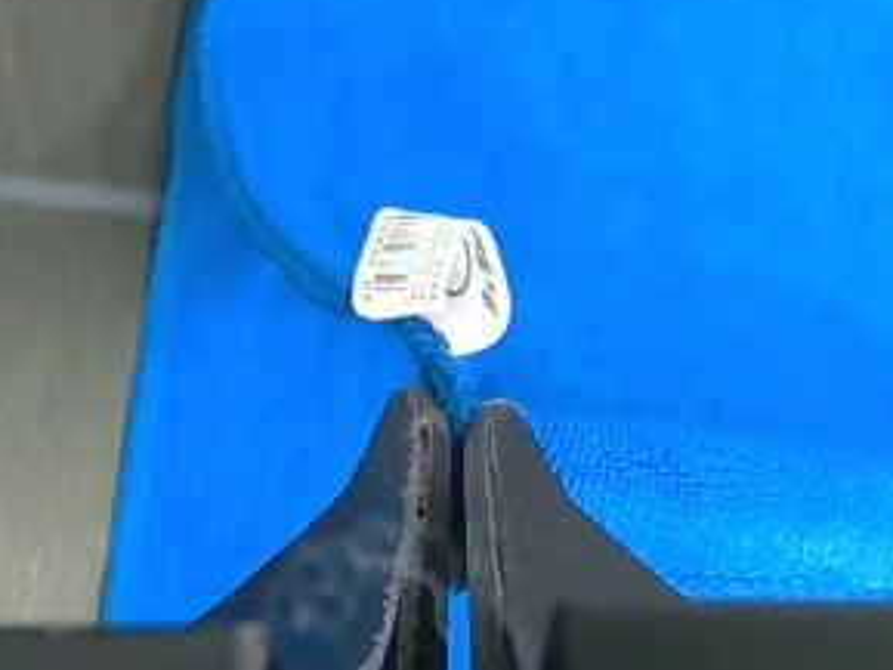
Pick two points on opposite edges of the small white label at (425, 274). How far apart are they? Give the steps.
Physical span ≈ 2.0 cm
Edge pixels: (364, 254), (507, 302)
Span in pixels = √((507 - 364)² + (302 - 254)²) = 151 px
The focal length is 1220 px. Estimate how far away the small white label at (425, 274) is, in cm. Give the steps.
Distance = focal length × physical span / span in pixels = 1220 × 2.0 / 151 = 16.2 cm
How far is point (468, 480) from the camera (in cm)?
11.4
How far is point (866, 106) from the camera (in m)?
0.351
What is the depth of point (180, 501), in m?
0.261
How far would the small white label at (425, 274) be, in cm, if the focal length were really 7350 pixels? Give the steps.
Distance = focal length × physical span / span in pixels = 7350 × 2.0 / 151 = 97.4 cm
